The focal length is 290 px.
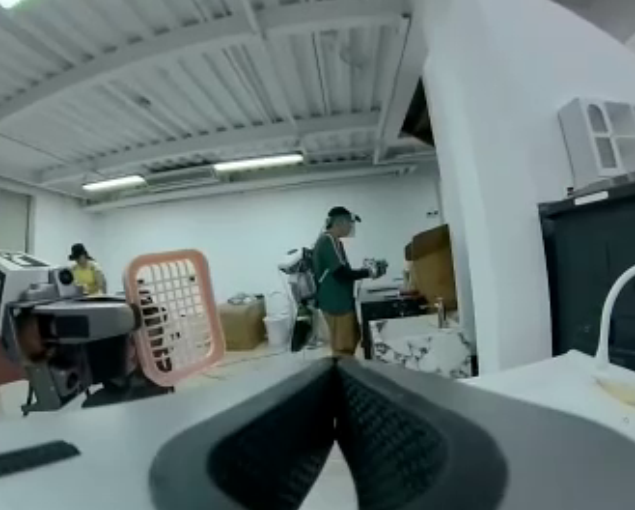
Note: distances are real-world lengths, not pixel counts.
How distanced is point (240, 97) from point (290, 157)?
106.7 cm

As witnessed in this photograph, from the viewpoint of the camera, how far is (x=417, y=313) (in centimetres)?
218.5

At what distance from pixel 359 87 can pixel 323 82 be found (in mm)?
409

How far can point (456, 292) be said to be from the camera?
6.769 ft

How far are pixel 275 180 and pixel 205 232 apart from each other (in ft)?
4.66

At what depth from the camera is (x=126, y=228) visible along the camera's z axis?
468.8 cm

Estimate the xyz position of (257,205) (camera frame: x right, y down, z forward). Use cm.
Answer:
(-94.3, -75.5, 447.8)

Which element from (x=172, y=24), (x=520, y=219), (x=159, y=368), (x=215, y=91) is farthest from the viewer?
(x=215, y=91)

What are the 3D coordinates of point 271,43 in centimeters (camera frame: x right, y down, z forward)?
(-39.7, -165.2, 193.4)

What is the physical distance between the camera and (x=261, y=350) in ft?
13.11

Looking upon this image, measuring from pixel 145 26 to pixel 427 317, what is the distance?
2.75 meters

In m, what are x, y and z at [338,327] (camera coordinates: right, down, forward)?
(0.182, 0.642, 2.572)

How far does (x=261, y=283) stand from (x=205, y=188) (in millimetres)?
1732

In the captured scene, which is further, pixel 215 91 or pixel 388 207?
pixel 388 207

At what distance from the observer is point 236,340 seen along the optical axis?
404.2 centimetres

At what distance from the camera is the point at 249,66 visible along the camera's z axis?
7.247 ft

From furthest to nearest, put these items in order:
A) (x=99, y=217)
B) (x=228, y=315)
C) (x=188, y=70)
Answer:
(x=99, y=217), (x=228, y=315), (x=188, y=70)

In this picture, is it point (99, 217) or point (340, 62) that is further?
point (99, 217)

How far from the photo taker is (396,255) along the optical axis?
428.7 centimetres

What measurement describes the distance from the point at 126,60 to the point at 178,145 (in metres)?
1.84

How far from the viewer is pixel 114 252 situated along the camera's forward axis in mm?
4730

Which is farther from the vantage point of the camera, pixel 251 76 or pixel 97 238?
pixel 97 238

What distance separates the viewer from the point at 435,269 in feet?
6.97
